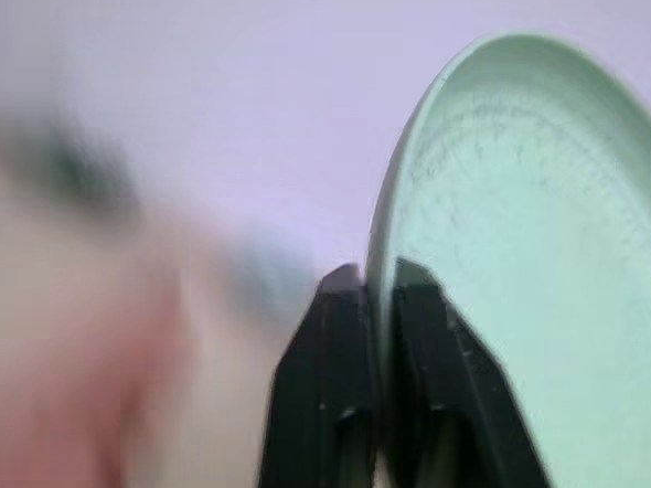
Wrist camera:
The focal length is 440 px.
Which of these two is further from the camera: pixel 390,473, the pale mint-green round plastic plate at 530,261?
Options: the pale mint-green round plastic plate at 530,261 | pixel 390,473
the pale mint-green round plastic plate at 530,261
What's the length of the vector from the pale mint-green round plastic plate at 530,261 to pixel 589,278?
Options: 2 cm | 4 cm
4 cm
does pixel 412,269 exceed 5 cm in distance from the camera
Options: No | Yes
Yes
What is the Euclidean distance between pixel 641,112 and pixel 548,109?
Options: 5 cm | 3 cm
5 cm
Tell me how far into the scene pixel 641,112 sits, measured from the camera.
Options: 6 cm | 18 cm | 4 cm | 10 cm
18 cm
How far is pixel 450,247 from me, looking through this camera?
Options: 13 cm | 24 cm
13 cm
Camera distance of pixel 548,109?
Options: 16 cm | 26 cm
16 cm
